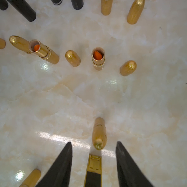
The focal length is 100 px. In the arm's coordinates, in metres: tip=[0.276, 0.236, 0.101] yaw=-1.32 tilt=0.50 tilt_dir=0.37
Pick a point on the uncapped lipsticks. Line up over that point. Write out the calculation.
Uncapped lipsticks: at (97, 58)
Spot straight below the gripper: (95, 138)
Error right in the image ~ 0.002 m
Error up in the image ~ 0.089 m
Image right, in the arm's axes = (cos(yaw), sin(yaw)) = (cos(-1.32), sin(-1.32)) = (0.248, -0.969)
Image up, in the arm's axes = (-sin(yaw), cos(yaw)) = (0.969, 0.248)
Move = error right * image right + error up * image up = 0.002 * (0.248, -0.969) + 0.089 * (0.969, 0.248) = (0.087, 0.020) m
New position = tip + move = (0.276, 0.236) + (0.087, 0.020) = (0.363, 0.256) m
Length of the move = sqrt(0.087**2 + 0.020**2) = 0.089 m
Lined up before the move (within 0.02 m)? 0.089 >= 0.02, so no
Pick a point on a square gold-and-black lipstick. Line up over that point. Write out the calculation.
Square gold-and-black lipstick: at (93, 168)
Spot straight below the gripper: (95, 138)
Error right in the image ~ -0.006 m
Error up in the image ~ -0.055 m
Image right, in the arm's axes = (cos(yaw), sin(yaw)) = (cos(-1.32), sin(-1.32)) = (0.248, -0.969)
Image up, in the arm's axes = (-sin(yaw), cos(yaw)) = (0.969, 0.248)
Move = error right * image right + error up * image up = -0.006 * (0.248, -0.969) + (-0.055) * (0.969, 0.248) = (-0.055, -0.008) m
New position = tip + move = (0.276, 0.236) + (-0.055, -0.008) = (0.221, 0.228) m
Length of the move = sqrt((-0.055)**2 + (-0.008)**2) = 0.056 m
Lined up before the move (within 0.02 m)? 0.056 >= 0.02, so no
